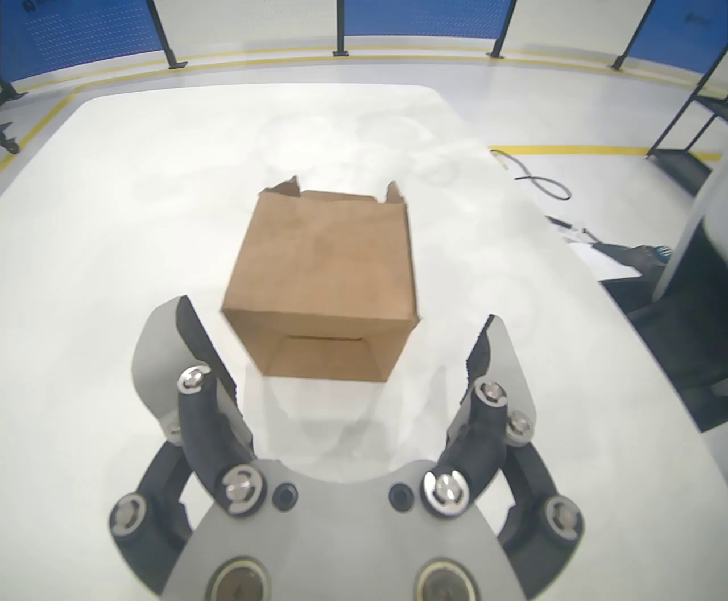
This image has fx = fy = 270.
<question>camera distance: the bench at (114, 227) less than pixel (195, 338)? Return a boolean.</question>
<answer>false</answer>
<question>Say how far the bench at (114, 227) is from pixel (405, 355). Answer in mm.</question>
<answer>285 millimeters</answer>
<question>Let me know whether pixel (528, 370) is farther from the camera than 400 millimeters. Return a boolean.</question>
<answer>false</answer>
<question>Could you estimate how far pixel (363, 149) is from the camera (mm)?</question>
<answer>338 millimeters</answer>
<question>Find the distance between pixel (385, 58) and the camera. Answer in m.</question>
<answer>2.280 meters</answer>
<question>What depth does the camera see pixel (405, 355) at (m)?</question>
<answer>0.187 meters</answer>
